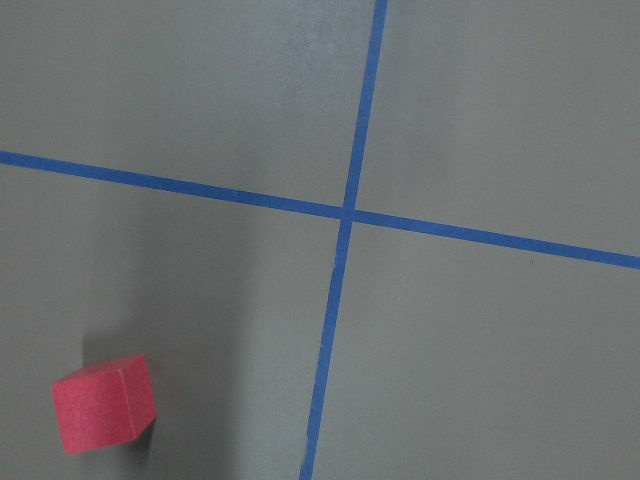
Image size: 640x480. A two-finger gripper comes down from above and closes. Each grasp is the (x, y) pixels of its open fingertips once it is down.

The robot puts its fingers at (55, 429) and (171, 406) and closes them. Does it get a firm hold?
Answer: Yes

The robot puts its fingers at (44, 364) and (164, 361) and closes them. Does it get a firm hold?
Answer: Yes

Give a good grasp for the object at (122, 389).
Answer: [[91, 347], [113, 451]]

